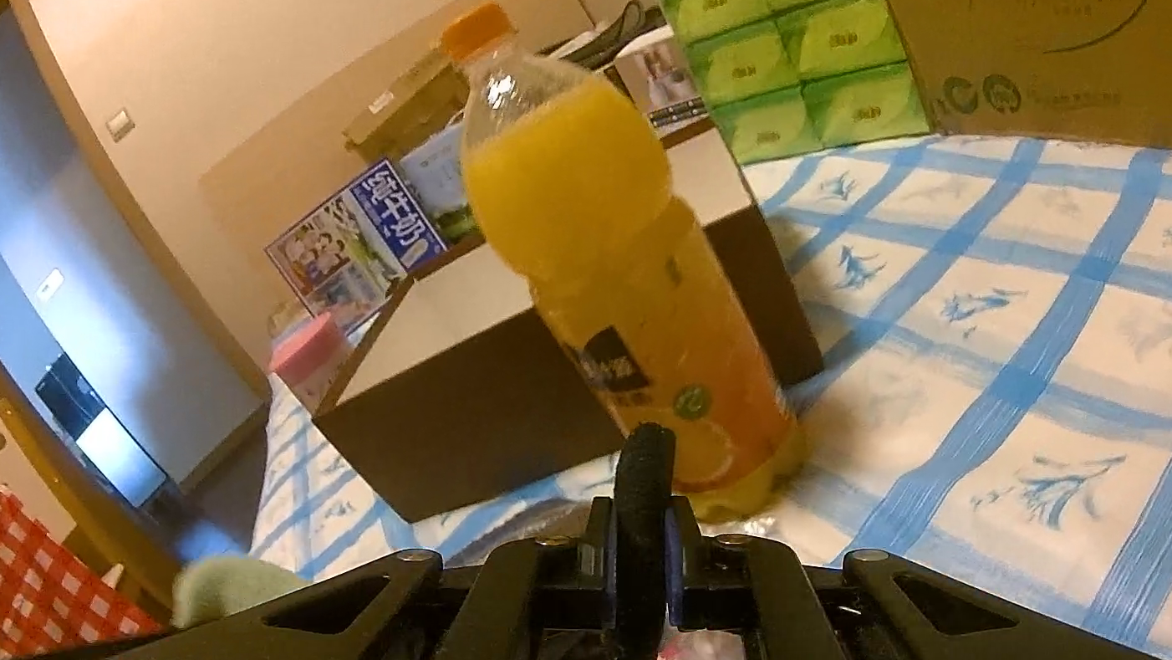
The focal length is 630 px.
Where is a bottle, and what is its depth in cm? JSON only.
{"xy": [568, 181], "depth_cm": 23.5}
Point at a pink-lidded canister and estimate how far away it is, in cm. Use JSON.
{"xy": [308, 359], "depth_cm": 55.9}
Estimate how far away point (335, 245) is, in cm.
100.3
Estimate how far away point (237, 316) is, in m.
1.656
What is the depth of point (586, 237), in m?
0.246
